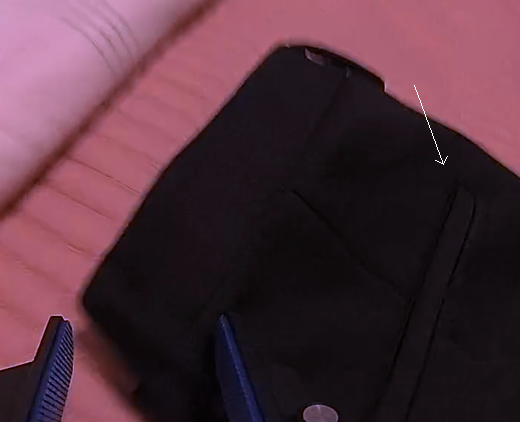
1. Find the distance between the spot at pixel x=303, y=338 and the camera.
Depth: 16.4 cm.
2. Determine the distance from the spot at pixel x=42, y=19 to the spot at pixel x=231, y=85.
Roughly 12.5 cm.
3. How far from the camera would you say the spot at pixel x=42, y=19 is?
Somewhere near 22.6 cm.
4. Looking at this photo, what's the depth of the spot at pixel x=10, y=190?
That's 19.2 cm.
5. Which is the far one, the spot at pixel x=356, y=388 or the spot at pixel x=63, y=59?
The spot at pixel x=63, y=59 is farther.
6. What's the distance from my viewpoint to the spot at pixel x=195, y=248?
Looks like 16.9 cm.
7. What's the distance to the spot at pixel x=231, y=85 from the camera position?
It's roughly 29.3 cm from the lens.
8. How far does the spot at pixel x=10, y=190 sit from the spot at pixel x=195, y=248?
approx 9.6 cm
